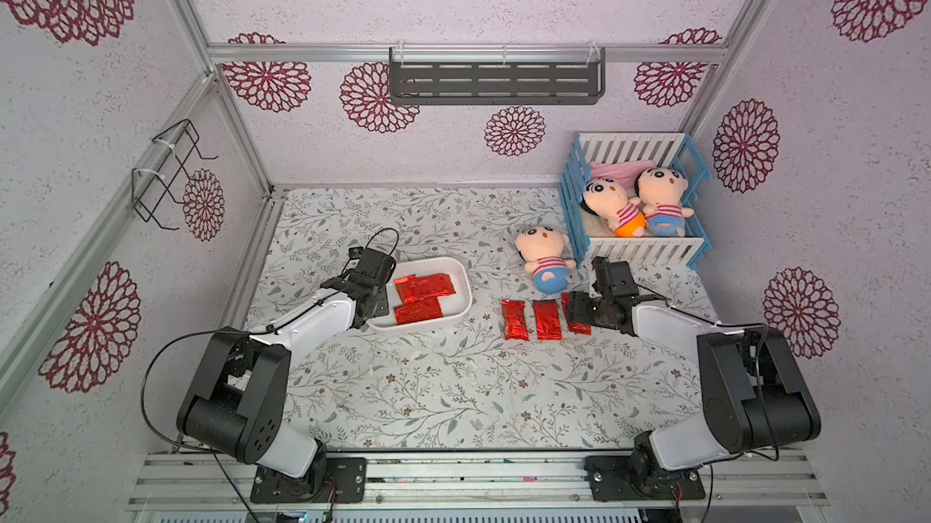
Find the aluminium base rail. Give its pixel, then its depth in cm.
(172, 480), 76.5 cm
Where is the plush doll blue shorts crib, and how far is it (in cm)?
(661, 190), 102.0 cm
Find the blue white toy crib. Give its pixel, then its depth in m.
(630, 198), 1.054 m
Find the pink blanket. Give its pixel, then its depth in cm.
(626, 173), 111.7 cm
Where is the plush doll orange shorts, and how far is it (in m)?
(608, 199), 1.030 m
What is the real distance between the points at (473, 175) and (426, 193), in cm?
16.0
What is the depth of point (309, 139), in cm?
115.2
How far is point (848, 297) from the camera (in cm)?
70.1
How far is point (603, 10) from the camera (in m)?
0.903
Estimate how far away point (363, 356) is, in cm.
91.4
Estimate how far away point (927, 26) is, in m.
0.585
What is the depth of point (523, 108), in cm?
109.7
